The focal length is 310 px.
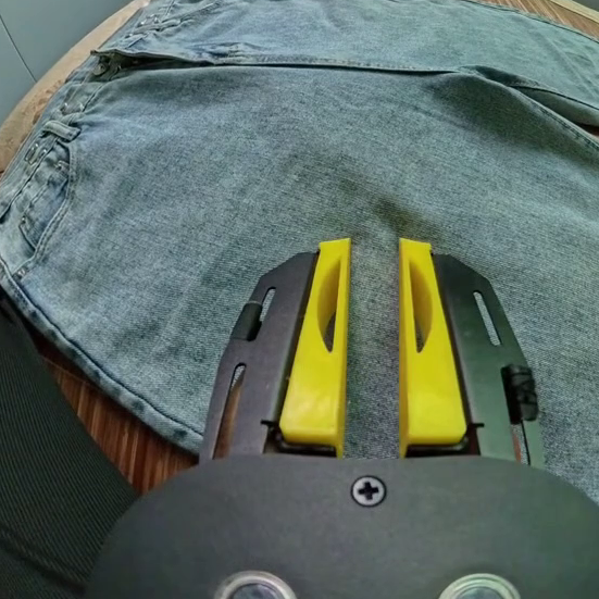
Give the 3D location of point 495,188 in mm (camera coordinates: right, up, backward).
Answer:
(127, 71, -163)

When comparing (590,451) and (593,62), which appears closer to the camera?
(590,451)

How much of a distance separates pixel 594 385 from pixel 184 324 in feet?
0.767

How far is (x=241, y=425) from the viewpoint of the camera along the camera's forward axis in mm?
71

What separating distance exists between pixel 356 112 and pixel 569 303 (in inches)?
7.56

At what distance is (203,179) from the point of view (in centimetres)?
19.2

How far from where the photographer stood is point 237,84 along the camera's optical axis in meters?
0.214

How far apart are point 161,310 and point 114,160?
0.134 m

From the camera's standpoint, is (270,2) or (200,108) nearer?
(200,108)

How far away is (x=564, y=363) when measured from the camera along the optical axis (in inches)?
4.88

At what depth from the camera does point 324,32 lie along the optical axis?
250mm

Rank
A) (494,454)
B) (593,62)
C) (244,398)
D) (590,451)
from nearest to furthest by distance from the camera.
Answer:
(494,454), (244,398), (590,451), (593,62)

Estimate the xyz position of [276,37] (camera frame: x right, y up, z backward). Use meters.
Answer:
(-0.040, 0.274, -0.254)

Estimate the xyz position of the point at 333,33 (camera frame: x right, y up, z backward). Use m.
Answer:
(0.021, 0.281, -0.248)

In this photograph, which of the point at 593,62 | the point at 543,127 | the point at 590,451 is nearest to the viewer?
the point at 590,451

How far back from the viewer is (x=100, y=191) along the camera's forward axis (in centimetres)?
20.2

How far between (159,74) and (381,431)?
32.9 cm

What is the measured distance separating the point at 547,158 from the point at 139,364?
315 mm

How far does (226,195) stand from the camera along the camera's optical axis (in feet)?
0.610

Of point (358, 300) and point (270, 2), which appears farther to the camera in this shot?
point (270, 2)

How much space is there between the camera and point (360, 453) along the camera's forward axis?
13.7cm

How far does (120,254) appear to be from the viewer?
188mm

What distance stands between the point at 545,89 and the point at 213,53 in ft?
1.043
